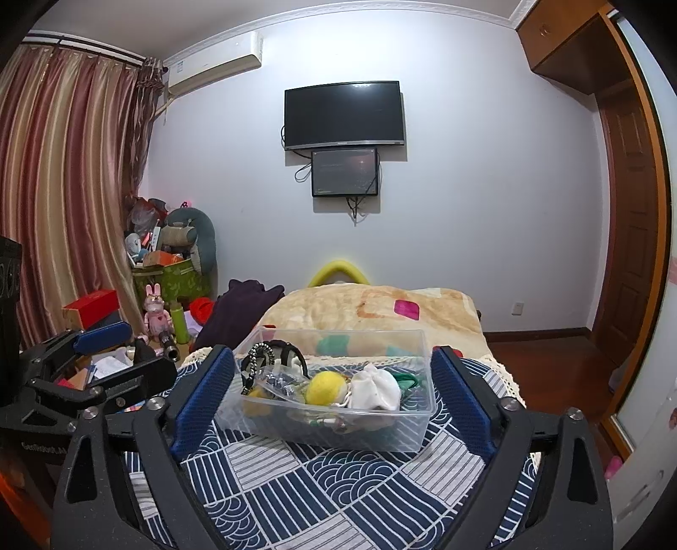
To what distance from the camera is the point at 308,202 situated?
1.585m

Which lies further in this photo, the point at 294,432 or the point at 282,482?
the point at 294,432

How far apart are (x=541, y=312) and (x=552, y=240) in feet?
1.762

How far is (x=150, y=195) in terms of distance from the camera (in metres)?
1.772

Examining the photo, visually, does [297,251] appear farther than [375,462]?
Yes

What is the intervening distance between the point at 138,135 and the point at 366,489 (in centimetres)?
243.4

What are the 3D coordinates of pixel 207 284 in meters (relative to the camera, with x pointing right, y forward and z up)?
(-0.903, 1.757, -0.025)

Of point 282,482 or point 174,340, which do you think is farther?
point 174,340

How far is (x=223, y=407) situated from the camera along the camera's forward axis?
261 millimetres

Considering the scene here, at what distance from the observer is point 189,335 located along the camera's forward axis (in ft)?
3.314

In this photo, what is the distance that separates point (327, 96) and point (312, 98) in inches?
3.66

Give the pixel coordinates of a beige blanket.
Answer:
(372, 309)

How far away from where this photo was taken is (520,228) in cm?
135.6

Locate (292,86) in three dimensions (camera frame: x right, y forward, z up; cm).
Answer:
(-26.0, 137.7, 128.9)

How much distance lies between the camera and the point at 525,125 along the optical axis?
114.2cm

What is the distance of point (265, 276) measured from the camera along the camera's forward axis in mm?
1778

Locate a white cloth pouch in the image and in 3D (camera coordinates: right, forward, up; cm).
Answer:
[377, 391], at (4.4, 23.3, -10.6)

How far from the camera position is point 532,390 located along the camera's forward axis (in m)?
1.033

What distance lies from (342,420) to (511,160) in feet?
5.820
